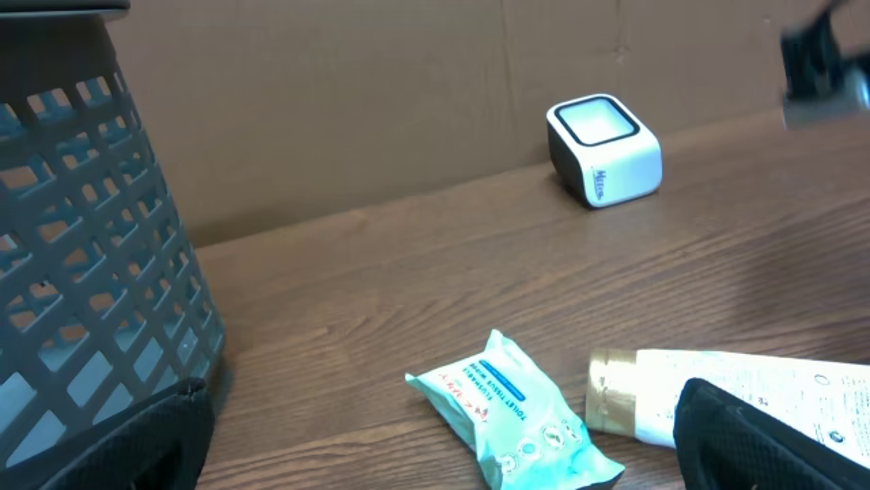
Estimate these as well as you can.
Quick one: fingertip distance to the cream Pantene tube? around 8.3 in
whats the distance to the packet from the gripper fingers around 7.0 in
